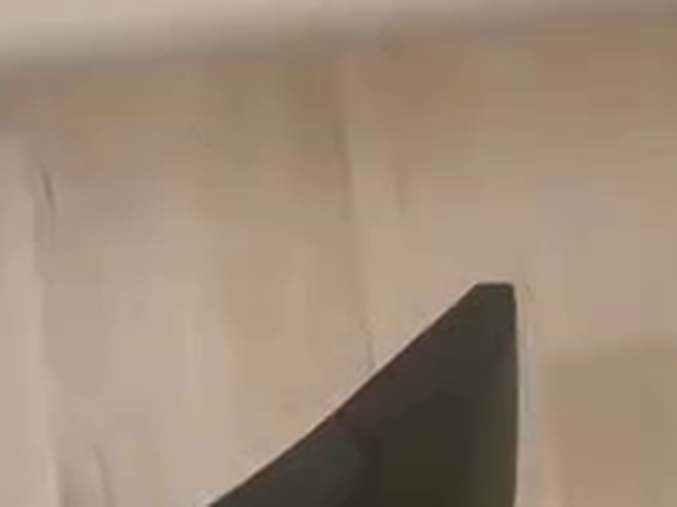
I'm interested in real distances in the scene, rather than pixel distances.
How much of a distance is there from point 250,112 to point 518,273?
89 millimetres

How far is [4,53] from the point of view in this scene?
0.16m

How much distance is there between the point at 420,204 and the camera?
0.30m

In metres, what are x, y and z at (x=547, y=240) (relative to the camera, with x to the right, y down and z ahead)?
(0.059, -0.004, 0.292)

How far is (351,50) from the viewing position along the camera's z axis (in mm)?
304

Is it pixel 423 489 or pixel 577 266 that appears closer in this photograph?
pixel 423 489

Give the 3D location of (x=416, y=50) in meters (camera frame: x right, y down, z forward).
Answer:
(0.023, -0.058, 0.300)

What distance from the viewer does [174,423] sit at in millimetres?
313

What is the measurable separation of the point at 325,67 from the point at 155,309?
0.08m

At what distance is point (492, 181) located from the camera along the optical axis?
295 millimetres

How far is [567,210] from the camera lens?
11.45 inches

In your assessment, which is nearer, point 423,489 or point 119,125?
point 423,489

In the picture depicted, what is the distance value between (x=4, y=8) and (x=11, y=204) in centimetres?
16.8

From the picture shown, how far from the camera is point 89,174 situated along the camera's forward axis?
0.32 m

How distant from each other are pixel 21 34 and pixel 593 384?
185mm

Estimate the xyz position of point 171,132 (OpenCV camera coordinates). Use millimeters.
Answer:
(-46, -35, 315)

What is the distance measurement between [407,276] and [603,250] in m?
0.06

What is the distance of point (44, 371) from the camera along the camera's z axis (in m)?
0.32

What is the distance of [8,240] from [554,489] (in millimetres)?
170

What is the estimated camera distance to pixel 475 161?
0.30 m
